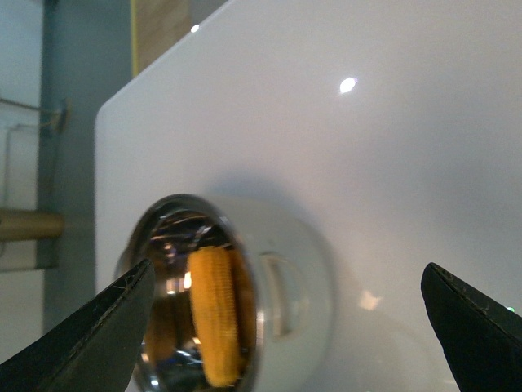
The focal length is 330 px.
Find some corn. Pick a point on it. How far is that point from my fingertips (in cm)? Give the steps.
Where the fingertips would meet: pixel (286, 273), depth ≈ 10.0 cm
Corn: pixel (213, 302), depth ≈ 36.4 cm
Forward = object depth − fingertip depth = 36.4 − 10.0 = 26.4 cm
Right of the fingertips ≈ -6.2 cm
Down from the fingertips ≈ 9.3 cm
Straight-line distance = √(forward² + right² + down²) = √(26.4² + (-6.2)² + 9.3²) = 28.7 cm
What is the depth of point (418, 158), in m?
0.341
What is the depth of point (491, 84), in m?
0.307
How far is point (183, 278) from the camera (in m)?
0.444
